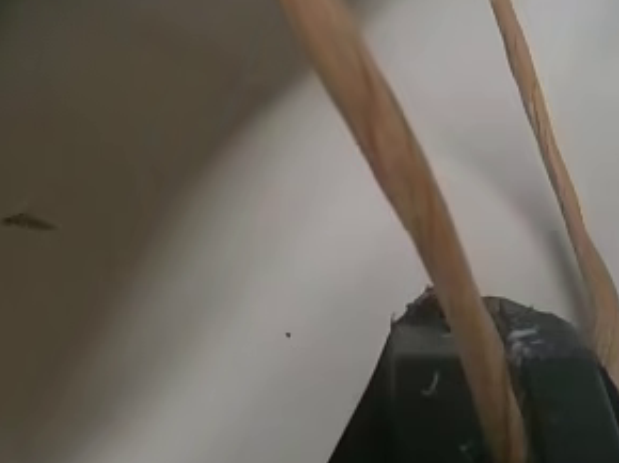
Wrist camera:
Find the depth of pixel x=543, y=374.
1. 14 centimetres 2. 7 centimetres
=> 2.
Let me check the distance from pixel x=171, y=357 to pixel x=291, y=259. Use cm. A rough figure will do.
=> 2 centimetres
Camera distance of pixel x=225, y=240?
1. 11 centimetres 2. 4 centimetres 3. 6 centimetres
=> 1.
Find the distance between pixel x=101, y=338 and pixel x=225, y=240. Use cm. A rough figure will do.
=> 2 centimetres
Depth of pixel x=101, y=338 from the viewer?
1. 92 centimetres 2. 22 centimetres 3. 45 centimetres 4. 11 centimetres
=> 4.
Is pixel x=509, y=455 farther from the camera than pixel x=291, y=259?
1. Yes 2. No
=> 2.
